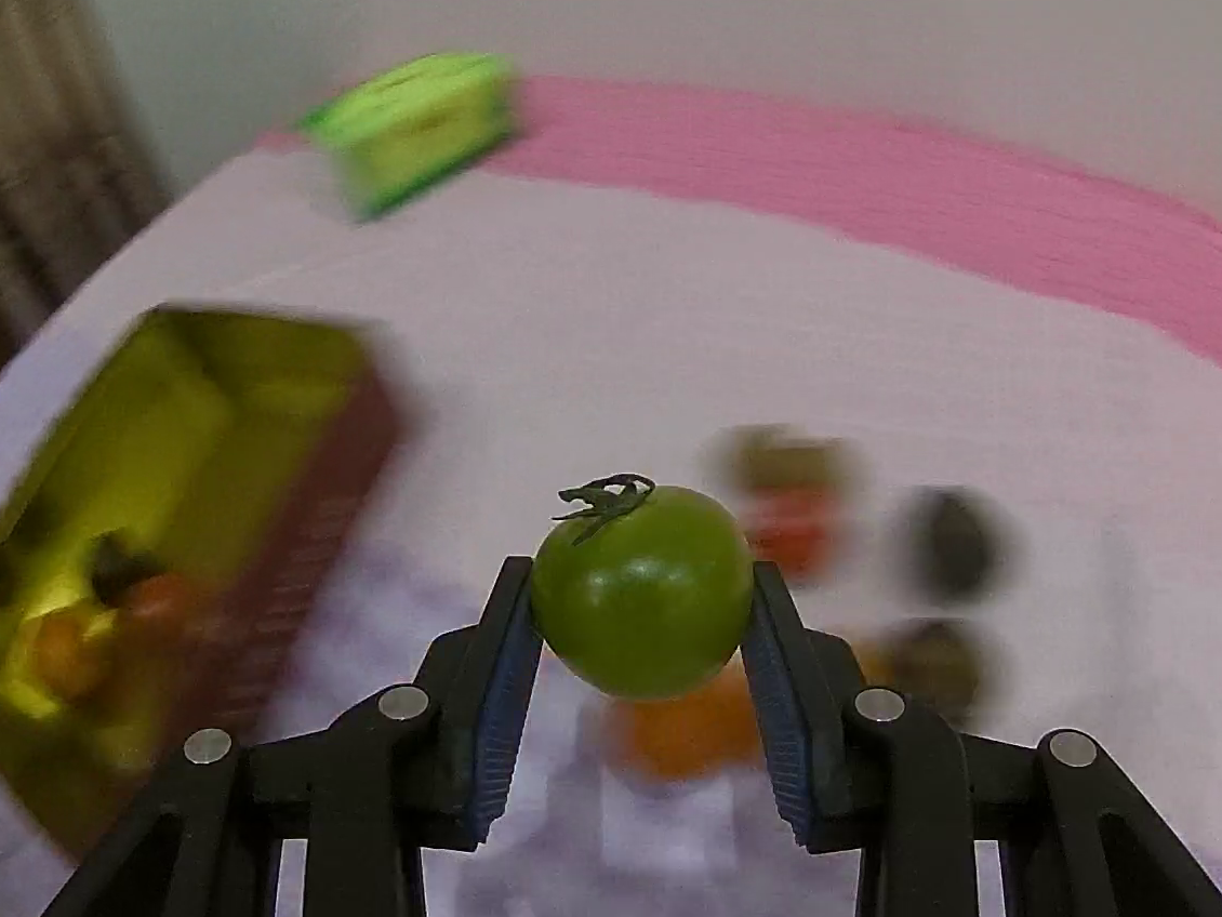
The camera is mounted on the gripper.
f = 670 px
[INFO] depth at the green tomato (centimetres): 9.7
[INFO] the green tomato width across (centimetres): 3.5
